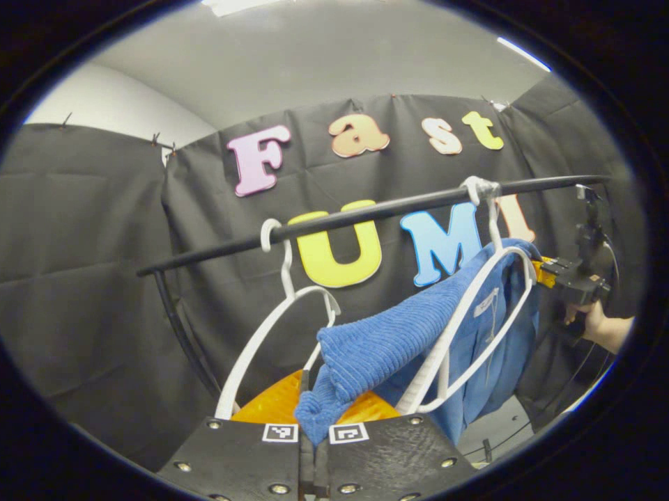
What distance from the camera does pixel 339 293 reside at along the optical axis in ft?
2.765

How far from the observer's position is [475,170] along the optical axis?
764mm

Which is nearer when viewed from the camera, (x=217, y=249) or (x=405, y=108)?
(x=217, y=249)

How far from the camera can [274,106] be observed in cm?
199.2

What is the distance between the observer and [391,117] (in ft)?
2.556

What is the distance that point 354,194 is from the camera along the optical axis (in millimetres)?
811

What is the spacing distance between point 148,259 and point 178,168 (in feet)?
1.734

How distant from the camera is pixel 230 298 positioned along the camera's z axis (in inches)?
30.97

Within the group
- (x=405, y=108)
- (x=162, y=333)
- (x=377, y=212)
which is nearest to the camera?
(x=377, y=212)

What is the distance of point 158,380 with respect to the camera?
49.5cm

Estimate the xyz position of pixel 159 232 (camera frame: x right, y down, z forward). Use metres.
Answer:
(-0.743, -0.091, 0.736)

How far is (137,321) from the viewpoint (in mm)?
532

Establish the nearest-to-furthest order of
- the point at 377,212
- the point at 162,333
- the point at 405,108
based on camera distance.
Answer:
the point at 377,212
the point at 162,333
the point at 405,108

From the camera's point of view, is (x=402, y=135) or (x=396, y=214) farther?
(x=402, y=135)

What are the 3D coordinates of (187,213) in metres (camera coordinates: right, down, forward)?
(-0.619, -0.182, 0.786)

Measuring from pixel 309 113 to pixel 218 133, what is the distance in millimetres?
437

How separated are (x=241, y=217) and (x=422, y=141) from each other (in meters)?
0.825

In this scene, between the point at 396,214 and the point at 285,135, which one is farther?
the point at 285,135

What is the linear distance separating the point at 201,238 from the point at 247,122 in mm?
637

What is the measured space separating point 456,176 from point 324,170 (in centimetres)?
54.3

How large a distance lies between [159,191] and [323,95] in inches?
88.91

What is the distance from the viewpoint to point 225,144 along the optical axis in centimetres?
80.4

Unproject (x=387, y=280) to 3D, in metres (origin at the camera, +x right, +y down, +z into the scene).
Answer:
(0.204, 0.128, 0.834)
